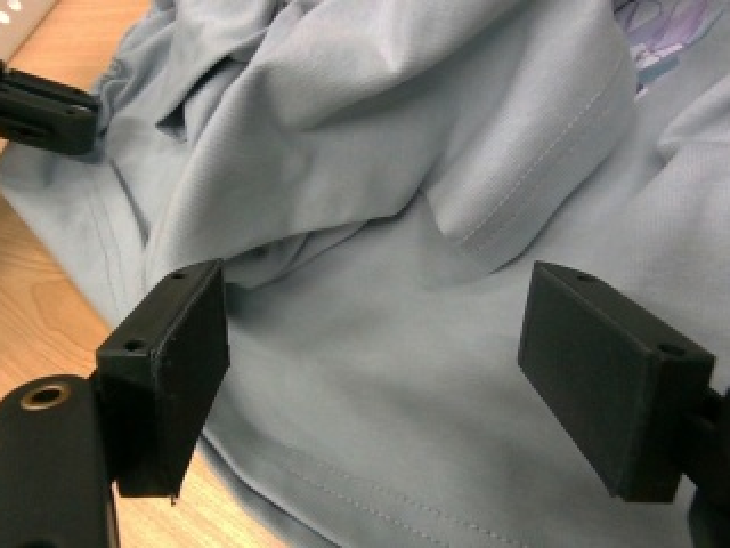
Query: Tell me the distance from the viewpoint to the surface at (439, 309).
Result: It's about 6 inches away.
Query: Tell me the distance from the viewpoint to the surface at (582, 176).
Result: It's about 5 inches away.
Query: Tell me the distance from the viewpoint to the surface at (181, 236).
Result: It's about 5 inches away.
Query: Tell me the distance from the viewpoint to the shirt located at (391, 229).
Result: It's about 7 inches away.
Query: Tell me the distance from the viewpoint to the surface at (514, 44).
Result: It's about 5 inches away.
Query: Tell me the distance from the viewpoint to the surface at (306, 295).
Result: It's about 7 inches away.
